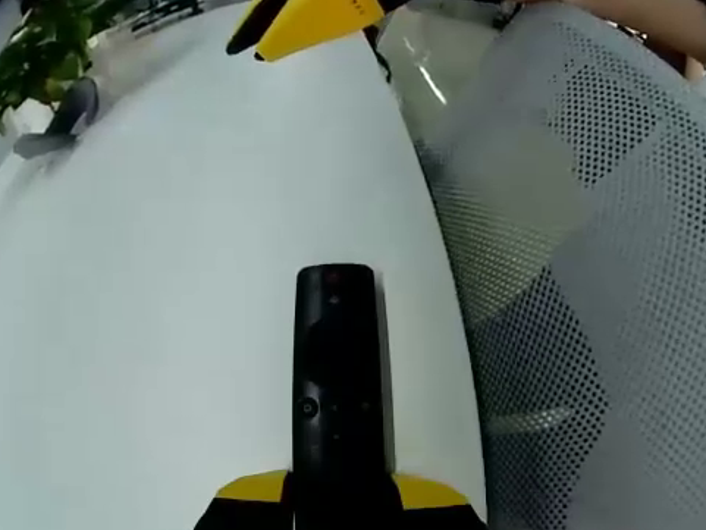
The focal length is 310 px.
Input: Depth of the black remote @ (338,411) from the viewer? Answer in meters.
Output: 0.102
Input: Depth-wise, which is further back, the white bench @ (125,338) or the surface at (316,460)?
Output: white bench @ (125,338)
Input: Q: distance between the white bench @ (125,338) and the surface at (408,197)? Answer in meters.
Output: 0.195
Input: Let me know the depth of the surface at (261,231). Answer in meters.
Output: 0.180
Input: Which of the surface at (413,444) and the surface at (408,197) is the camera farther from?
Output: surface at (408,197)
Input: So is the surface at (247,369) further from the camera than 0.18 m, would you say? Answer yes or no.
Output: no
